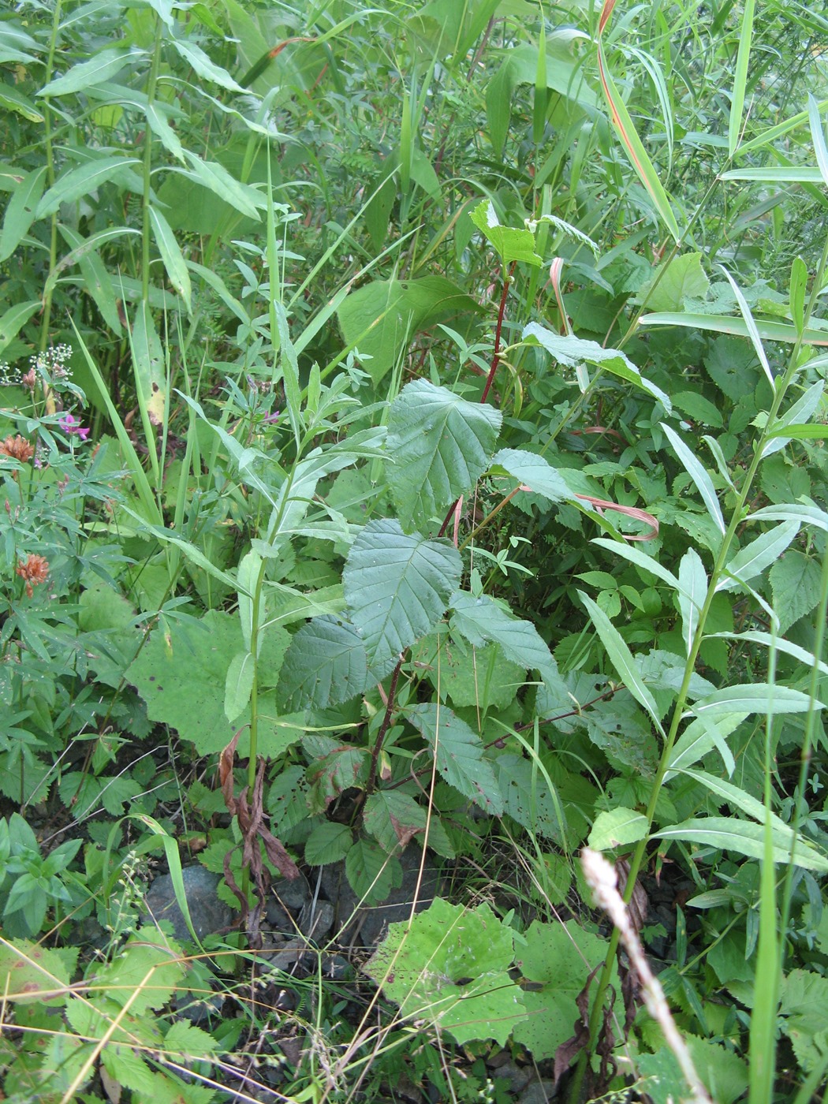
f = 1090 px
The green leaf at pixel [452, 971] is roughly 0.127 metres across.
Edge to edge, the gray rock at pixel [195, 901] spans 0.075 metres.
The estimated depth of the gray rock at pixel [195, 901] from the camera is 0.929 metres.
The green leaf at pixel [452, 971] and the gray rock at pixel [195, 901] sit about 0.230 metres from each other.
